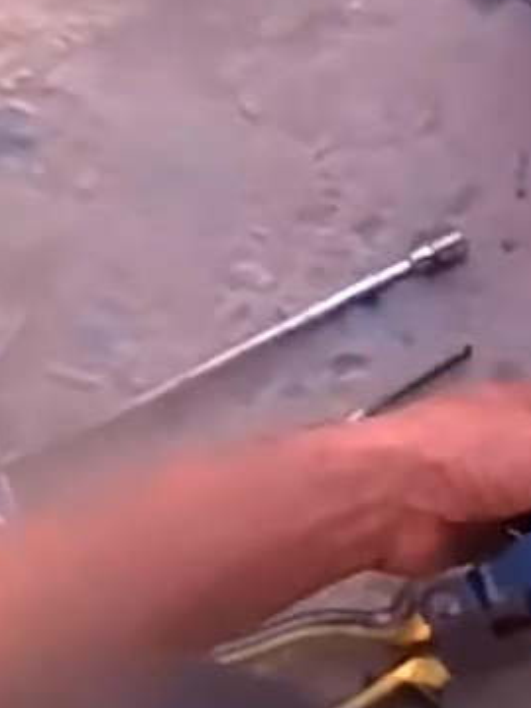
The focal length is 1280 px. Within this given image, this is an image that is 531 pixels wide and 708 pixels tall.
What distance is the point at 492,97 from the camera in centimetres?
70.2

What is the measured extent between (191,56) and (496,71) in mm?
167

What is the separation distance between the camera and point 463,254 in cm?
68.3

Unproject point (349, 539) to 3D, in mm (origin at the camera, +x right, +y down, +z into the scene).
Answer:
(31, 69, 473)

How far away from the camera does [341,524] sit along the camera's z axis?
0.469m

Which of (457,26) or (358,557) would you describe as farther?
(457,26)

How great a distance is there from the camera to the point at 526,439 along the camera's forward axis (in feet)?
1.595

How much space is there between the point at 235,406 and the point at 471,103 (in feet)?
0.690

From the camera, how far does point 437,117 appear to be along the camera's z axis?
702 mm

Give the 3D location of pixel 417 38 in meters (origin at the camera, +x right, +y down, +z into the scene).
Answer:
(0.085, -0.174, 0.714)

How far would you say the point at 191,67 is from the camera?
0.718 m

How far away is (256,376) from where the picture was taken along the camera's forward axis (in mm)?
676

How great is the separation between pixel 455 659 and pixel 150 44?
1.213 ft

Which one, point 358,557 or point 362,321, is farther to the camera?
point 362,321

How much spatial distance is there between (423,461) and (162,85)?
32.6cm

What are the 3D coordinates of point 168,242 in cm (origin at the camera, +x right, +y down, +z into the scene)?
(-5.0, -5.8, 69.4)

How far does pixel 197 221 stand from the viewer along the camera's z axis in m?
0.695

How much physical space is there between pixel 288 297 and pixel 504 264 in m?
0.117

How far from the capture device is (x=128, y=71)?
0.721m

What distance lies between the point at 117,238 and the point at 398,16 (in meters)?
0.198
